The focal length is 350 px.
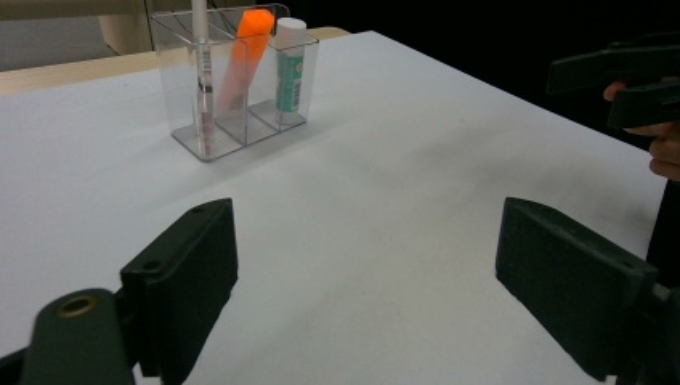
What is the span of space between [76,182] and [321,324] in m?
0.209

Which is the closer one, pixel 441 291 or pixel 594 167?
pixel 441 291

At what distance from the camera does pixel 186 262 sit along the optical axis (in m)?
0.070

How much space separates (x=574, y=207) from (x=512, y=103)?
0.229 meters

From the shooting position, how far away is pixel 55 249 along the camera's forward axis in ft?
0.693

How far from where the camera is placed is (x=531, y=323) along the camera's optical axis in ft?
0.762

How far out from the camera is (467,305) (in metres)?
0.234

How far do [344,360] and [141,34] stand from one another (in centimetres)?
176.1

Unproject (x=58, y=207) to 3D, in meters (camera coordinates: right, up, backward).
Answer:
(-0.190, -0.011, -0.234)

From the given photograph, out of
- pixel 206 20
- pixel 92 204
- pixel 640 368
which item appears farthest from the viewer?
pixel 206 20

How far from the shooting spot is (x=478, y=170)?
1.191 ft

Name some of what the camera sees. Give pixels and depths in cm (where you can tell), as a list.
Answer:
- orange highlighter [246, 48]: 25.9 cm
- clear three-compartment holder [233, 72]
- white-capped green glue stick [289, 64]: 30.3 cm
- pen [199, 64]: 24.3 cm

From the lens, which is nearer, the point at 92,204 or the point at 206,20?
the point at 92,204

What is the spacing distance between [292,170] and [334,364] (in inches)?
6.67

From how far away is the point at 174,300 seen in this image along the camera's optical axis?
64 millimetres

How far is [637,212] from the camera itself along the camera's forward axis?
1.173 feet

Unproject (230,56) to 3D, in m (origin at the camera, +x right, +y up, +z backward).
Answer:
(-0.079, 0.098, -0.252)

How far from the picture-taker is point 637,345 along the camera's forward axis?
0.207ft
